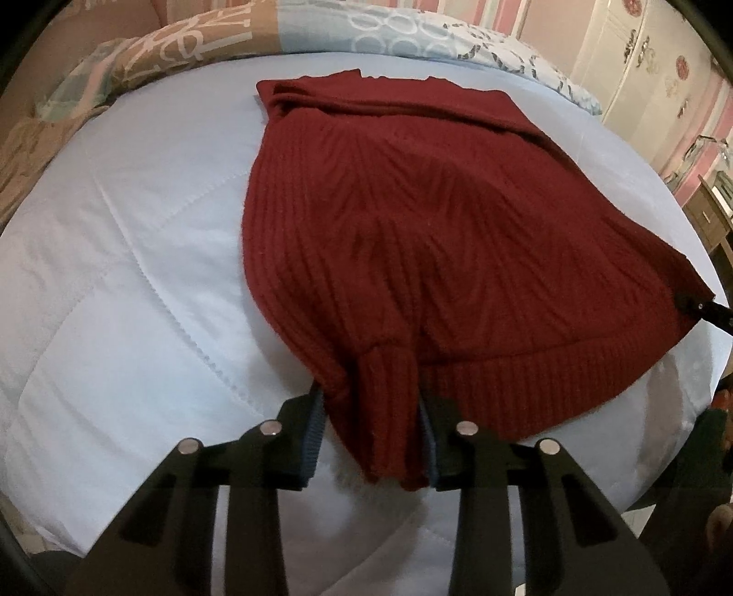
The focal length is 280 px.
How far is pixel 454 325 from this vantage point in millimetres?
132

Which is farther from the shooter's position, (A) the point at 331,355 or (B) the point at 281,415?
(A) the point at 331,355

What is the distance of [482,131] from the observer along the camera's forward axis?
0.283 m

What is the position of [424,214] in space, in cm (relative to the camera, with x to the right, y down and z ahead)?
(3.7, -5.5, 17.1)

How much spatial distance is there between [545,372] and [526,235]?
0.096 metres

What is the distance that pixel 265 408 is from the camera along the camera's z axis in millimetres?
119

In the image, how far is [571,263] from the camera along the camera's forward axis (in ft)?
0.534

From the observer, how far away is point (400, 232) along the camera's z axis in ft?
0.487

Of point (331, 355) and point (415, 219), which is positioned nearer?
point (331, 355)

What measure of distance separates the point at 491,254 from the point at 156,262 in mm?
215

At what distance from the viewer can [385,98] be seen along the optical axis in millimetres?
280

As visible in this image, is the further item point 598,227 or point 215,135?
point 215,135

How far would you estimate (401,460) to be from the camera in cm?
9.0

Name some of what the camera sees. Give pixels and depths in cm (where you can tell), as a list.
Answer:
- bed (115, 275)
- red sweater (440, 239): 15.6 cm

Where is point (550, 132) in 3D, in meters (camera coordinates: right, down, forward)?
(0.358, -0.330, 0.388)

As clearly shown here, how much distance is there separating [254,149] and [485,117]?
0.295m

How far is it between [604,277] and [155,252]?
0.329 meters

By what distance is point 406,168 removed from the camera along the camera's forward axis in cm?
19.4
